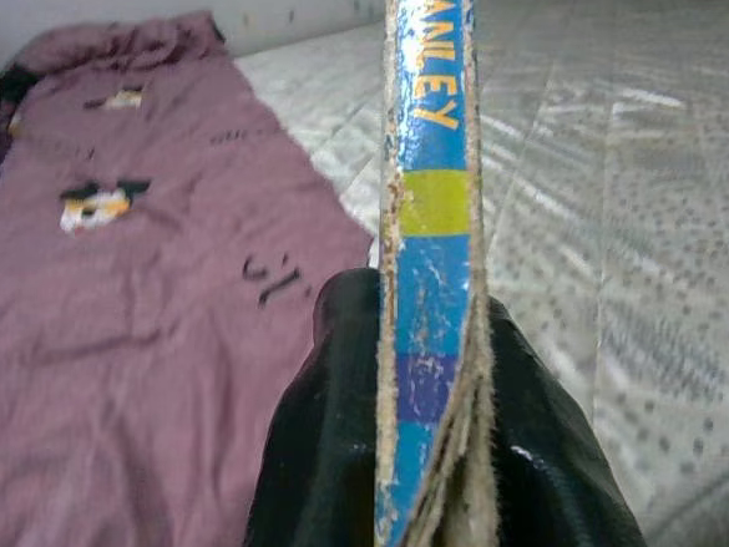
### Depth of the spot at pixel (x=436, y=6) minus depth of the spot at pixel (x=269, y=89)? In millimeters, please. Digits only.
-893

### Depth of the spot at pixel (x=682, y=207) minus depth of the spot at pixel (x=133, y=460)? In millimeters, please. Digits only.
198

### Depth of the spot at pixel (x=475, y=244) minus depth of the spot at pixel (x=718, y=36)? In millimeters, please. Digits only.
-763

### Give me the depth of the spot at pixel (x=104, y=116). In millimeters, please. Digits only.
886

